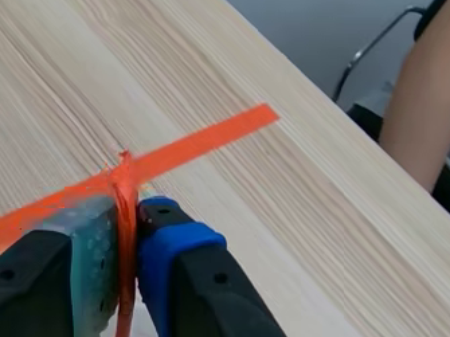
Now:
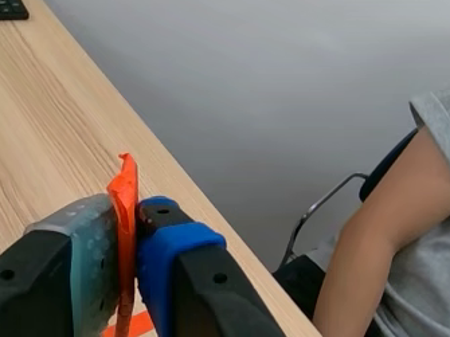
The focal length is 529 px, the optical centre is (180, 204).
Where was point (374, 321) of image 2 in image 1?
[446, 166]
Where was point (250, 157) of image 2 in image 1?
[282, 6]
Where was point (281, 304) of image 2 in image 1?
[347, 130]
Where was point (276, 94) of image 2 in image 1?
out of view
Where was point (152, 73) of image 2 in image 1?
out of view
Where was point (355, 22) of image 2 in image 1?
out of view
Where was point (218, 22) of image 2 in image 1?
out of view
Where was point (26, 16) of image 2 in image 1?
out of view
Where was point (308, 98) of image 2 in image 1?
out of view
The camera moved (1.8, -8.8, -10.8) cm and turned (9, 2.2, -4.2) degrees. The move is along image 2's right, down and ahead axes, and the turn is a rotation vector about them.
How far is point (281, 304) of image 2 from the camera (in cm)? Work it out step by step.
Match in image 1: (347, 130)
Lens distortion: small
With the camera's turn undone = (347, 130) rotated by (-9, -2.2, 4.2) degrees = (326, 225)
Shift in y = 225 − 304 = -79 px
Pixels from centre = 225 − 204 = 21 px
Depth = (focal length × move down − pixels from centre × move ahead) ÷ shift = (529 × (-8.8) − 21 × (-10.8)) ÷ (-79) = (-4655.2 − (-226.8)) ÷ (-79) = -4428.4 ÷ (-79) = 56.1 cm
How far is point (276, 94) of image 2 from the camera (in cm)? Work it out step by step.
Match in image 1: out of view, so can't triangulate
Depth ≈ 94.7 cm
